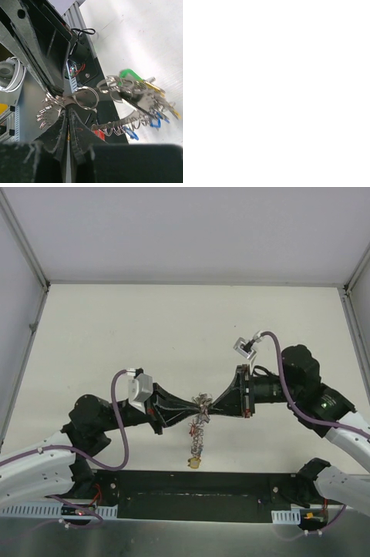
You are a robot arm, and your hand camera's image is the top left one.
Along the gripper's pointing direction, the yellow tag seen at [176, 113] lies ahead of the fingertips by 8.9 cm.
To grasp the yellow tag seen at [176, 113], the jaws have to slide right.
